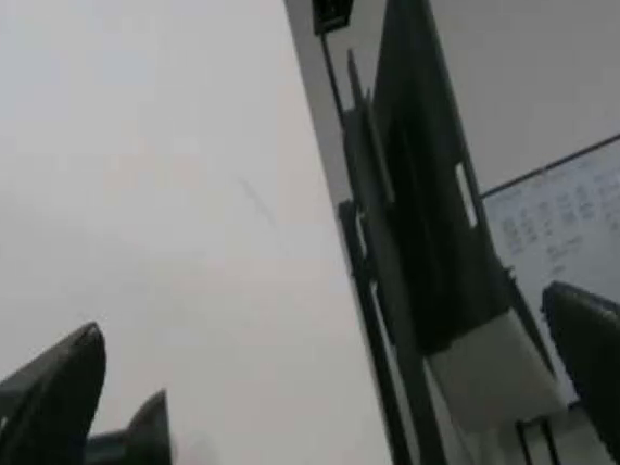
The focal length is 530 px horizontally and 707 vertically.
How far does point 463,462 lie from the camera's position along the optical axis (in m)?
3.01

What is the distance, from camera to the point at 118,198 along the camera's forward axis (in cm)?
96.0

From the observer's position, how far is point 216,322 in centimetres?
91.0

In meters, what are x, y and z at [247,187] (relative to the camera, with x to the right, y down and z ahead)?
(-0.115, -0.059, 0.951)

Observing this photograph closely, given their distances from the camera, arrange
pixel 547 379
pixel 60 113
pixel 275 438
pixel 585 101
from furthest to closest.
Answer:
pixel 585 101 > pixel 547 379 > pixel 60 113 > pixel 275 438

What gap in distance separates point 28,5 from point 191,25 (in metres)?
0.34

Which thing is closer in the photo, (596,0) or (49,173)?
(49,173)

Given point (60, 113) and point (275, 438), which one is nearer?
point (275, 438)

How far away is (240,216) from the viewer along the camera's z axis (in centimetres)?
94.2

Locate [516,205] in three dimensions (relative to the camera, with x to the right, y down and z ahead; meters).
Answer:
(1.065, -0.097, 2.797)

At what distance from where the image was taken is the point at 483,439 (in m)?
3.00

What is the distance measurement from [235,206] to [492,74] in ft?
9.01

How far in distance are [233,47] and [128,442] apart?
0.58 metres

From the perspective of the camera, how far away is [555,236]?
2.76 metres

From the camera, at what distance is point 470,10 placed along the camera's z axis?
3395mm

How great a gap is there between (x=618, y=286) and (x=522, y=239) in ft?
1.59

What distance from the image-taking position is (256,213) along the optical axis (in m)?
0.94

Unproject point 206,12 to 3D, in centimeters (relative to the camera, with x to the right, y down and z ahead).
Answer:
(-20.0, -31.5, 101.4)

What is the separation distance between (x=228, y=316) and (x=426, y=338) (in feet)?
1.40

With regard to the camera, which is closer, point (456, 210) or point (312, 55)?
point (456, 210)

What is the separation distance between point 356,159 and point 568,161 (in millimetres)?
2132

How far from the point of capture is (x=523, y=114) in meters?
3.23

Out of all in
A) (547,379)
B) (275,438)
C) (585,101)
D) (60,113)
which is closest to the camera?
(275,438)
